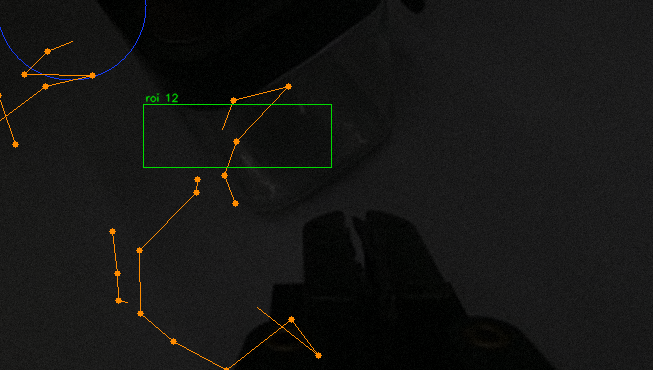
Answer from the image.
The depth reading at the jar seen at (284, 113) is 15.2 cm.
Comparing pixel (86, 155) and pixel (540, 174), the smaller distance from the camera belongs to pixel (540, 174).
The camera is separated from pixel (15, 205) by 22.2 cm.
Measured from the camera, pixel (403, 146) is 20.4 cm away.
